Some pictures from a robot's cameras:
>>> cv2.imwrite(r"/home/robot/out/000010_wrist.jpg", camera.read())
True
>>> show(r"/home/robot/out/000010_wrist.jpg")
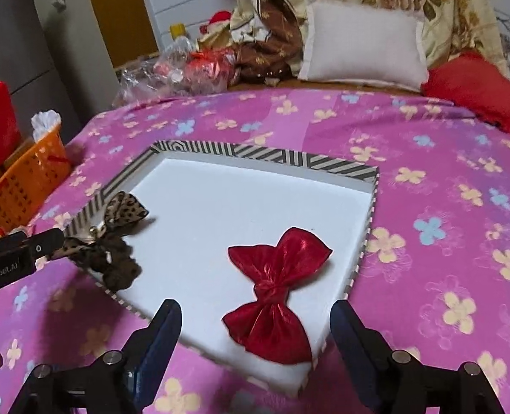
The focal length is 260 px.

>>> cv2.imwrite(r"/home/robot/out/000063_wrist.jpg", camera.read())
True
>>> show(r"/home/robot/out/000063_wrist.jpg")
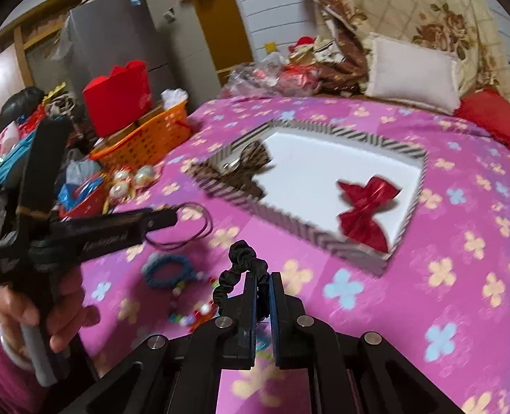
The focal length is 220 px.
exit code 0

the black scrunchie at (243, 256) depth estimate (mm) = 146
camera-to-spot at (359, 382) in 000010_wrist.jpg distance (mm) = 71
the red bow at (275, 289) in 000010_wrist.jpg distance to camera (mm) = 188
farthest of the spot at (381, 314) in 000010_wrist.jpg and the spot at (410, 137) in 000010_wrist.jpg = spot at (410, 137) in 000010_wrist.jpg
